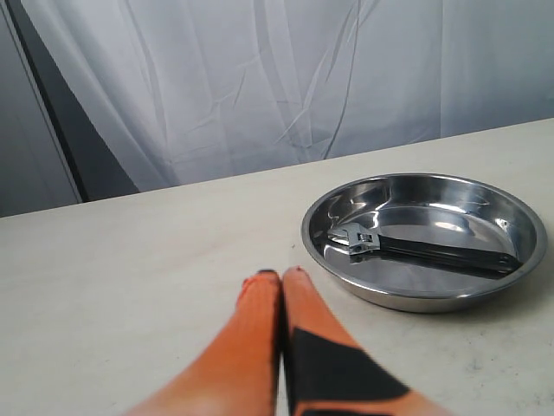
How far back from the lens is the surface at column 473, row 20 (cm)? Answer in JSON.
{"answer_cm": 74}

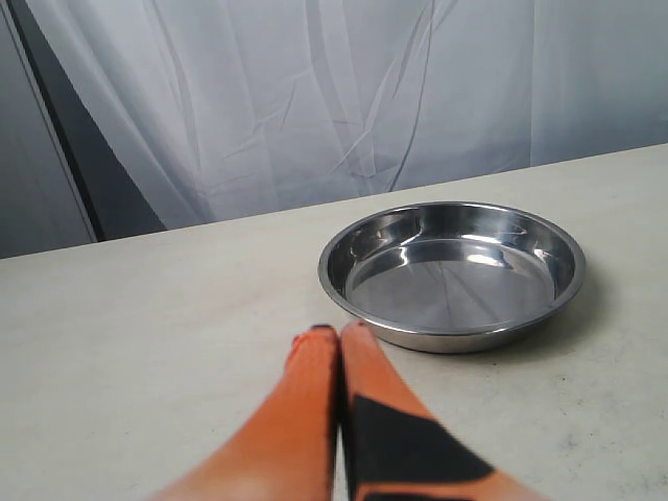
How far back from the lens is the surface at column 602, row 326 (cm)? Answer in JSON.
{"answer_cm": 43}

